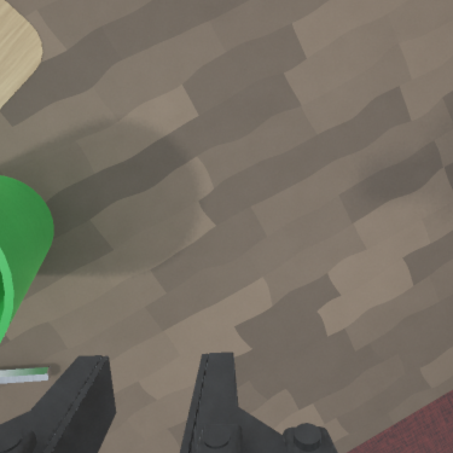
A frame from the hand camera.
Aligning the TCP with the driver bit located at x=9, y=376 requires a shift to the left.
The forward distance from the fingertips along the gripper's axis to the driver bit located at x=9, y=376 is 5 inches.
